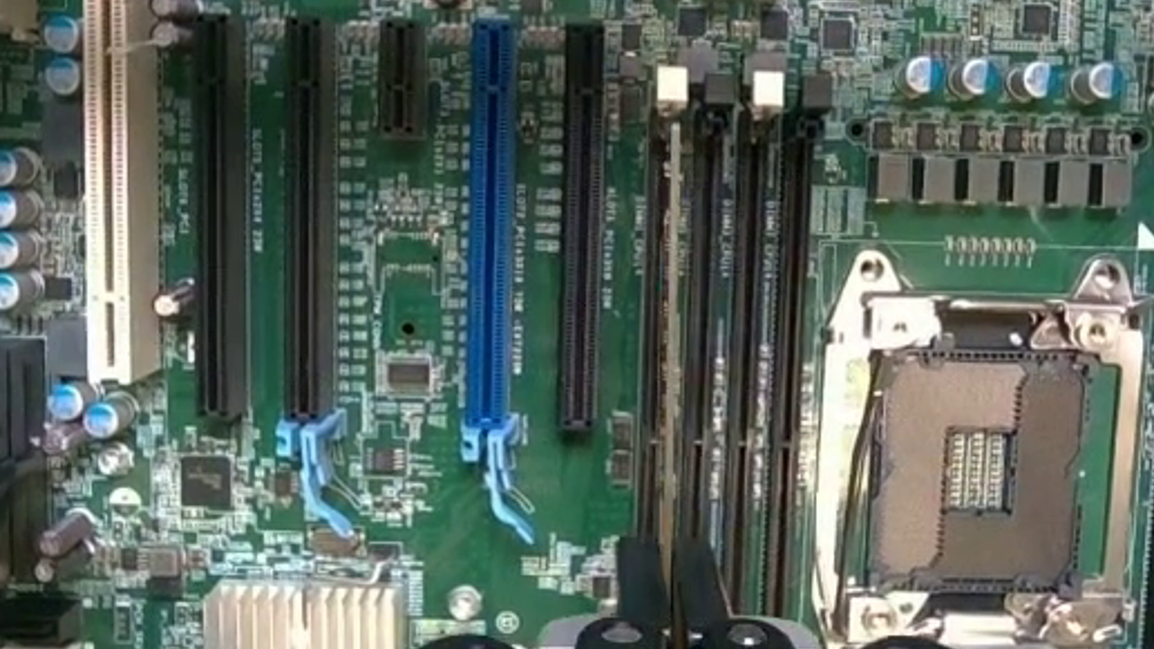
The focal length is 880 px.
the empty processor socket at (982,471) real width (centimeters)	5.0
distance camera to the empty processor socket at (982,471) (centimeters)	21.0
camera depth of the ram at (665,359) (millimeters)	206
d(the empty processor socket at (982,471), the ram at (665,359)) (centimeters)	8.1
